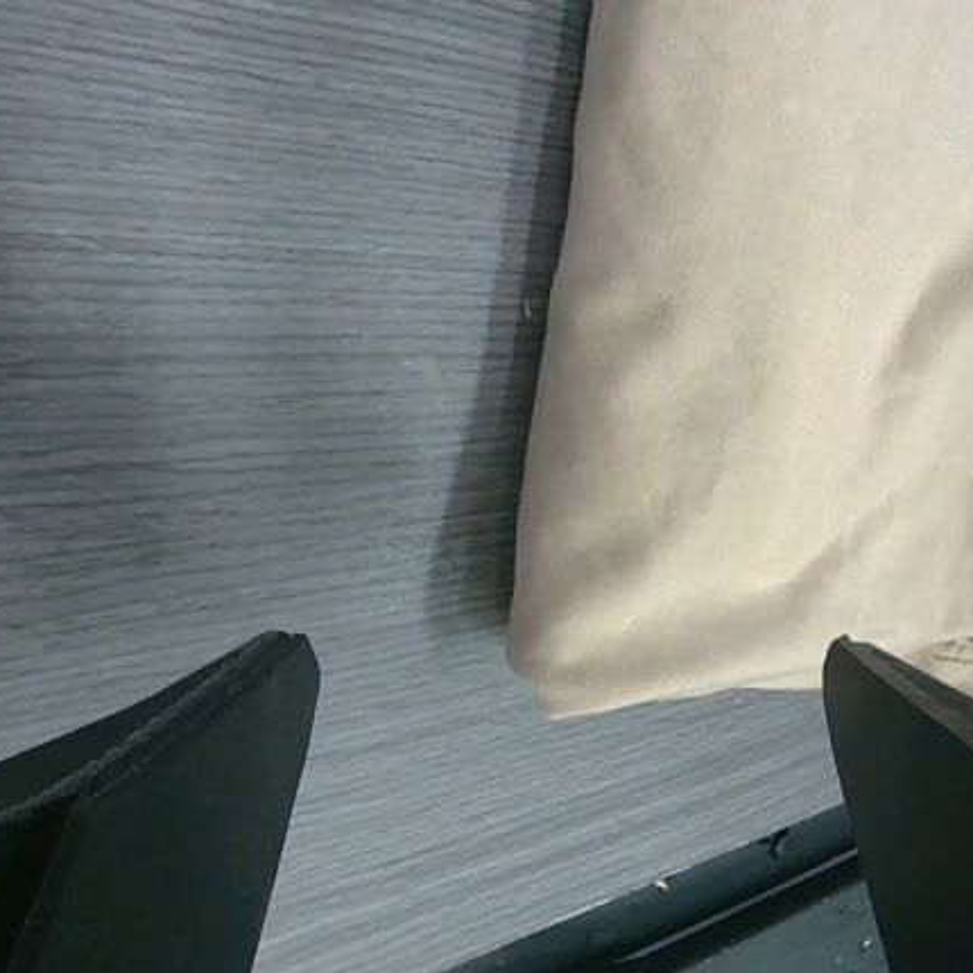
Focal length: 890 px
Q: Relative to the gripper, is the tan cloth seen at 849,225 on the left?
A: nope
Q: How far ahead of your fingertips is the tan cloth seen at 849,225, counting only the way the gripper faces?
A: 107 mm
